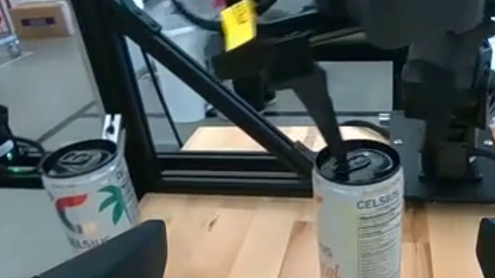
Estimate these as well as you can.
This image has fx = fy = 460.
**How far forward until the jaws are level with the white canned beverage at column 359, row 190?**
Something like 145 millimeters.

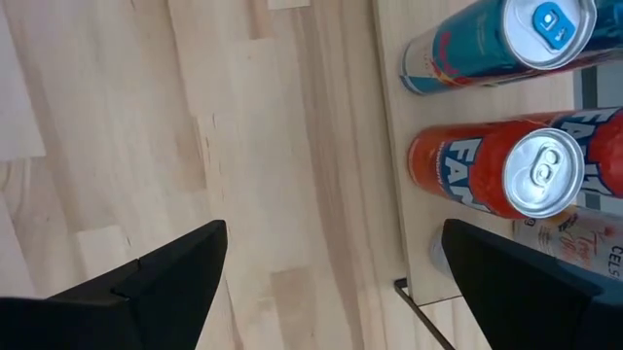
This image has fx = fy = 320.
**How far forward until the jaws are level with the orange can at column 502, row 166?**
Something like 80 millimeters.

